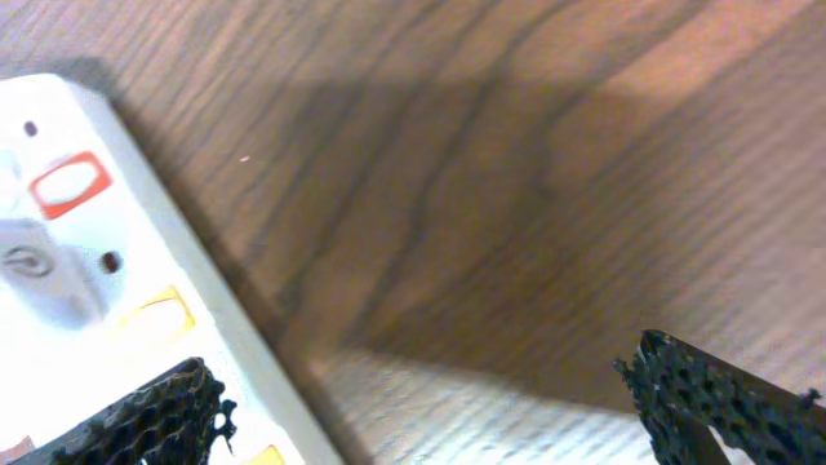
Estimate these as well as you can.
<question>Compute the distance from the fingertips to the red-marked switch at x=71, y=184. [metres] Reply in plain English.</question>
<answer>0.120 m.</answer>
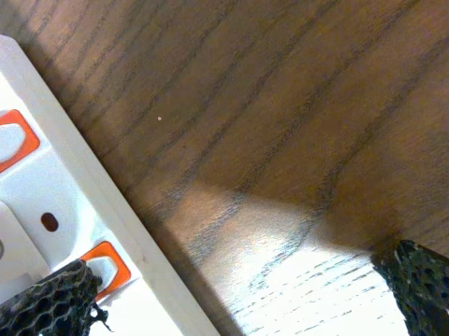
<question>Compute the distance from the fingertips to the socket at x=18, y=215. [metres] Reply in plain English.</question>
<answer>0.072 m.</answer>
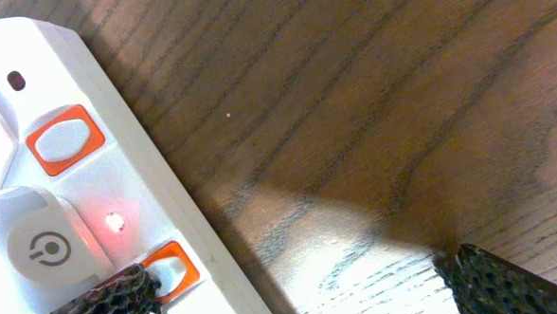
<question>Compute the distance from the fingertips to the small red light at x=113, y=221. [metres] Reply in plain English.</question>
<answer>0.059 m.</answer>
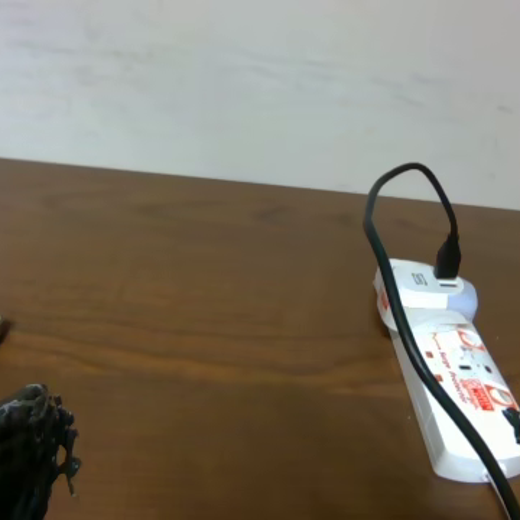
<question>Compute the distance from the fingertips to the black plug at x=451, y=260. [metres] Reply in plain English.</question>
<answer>0.279 m.</answer>
